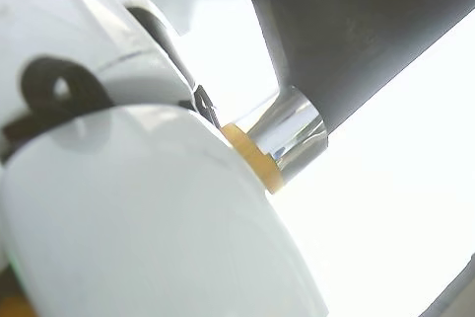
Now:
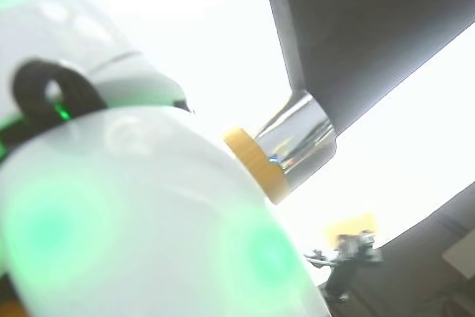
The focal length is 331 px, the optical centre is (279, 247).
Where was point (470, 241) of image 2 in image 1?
[452, 315]
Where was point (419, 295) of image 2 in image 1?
out of view
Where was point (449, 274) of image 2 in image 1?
out of view
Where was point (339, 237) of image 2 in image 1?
out of view
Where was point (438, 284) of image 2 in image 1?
out of view
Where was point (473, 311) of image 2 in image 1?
out of view
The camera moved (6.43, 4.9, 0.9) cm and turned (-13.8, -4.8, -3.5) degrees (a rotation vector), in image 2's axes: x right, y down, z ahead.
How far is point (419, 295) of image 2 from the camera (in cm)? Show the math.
Same point in image 1: out of view, so can't triangulate
Depth ≈ 210.0 cm
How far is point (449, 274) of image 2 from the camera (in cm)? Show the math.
Same point in image 1: out of view, so can't triangulate
Depth ≈ 206.4 cm
